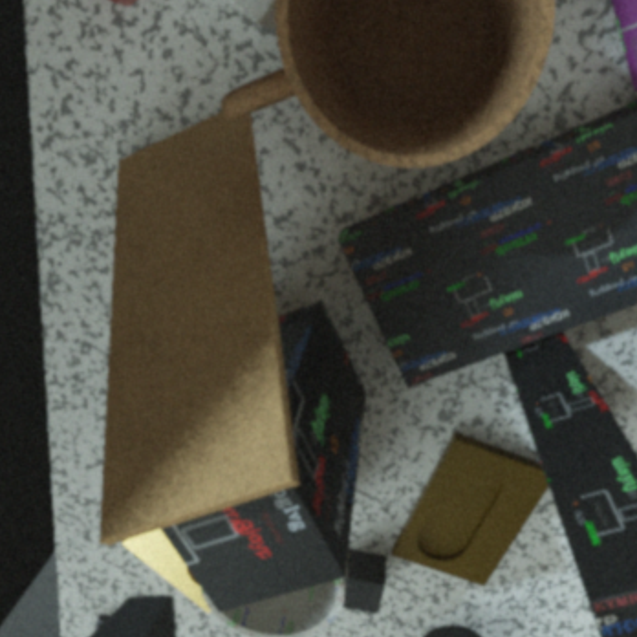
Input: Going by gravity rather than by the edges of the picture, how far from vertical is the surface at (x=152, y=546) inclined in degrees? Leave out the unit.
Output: 90
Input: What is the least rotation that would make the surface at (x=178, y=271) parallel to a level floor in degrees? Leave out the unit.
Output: 54
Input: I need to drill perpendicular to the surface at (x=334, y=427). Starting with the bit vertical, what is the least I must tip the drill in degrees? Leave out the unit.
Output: 90
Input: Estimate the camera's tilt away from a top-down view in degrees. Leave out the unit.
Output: 23
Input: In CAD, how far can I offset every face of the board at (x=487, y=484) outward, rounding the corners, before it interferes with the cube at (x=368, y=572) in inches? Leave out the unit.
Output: 0.4
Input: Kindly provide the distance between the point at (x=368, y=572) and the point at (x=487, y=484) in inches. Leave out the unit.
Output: 4.3
